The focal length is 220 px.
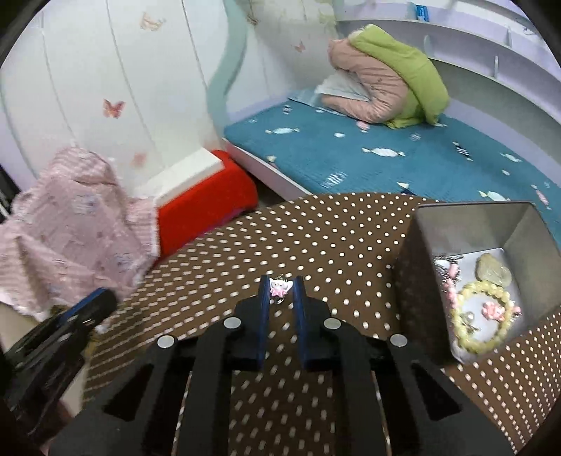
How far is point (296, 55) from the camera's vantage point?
111.9cm

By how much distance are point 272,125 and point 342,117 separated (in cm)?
38.0

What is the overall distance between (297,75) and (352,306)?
1555 millimetres

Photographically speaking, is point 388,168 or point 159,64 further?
point 159,64

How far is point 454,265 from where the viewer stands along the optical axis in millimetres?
135

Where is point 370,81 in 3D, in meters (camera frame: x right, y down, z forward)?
(0.436, -0.710, 0.796)

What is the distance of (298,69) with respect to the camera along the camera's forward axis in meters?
1.203

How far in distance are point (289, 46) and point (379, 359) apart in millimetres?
1598

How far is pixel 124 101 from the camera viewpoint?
75.5cm

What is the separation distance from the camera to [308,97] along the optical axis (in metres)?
1.211

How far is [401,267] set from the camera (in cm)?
13.3

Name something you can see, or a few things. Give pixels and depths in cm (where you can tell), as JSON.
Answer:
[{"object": "counter", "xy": [333, 239], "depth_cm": 19.2}, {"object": "box", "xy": [421, 273], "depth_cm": 10.1}, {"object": "pink charm", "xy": [279, 288]}]

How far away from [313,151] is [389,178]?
1.080 feet

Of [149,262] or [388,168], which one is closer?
[388,168]

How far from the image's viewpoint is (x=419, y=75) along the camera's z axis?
2.199 feet

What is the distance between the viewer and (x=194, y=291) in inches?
7.20

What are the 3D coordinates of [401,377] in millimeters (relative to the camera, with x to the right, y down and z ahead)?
(37, 46, 47)
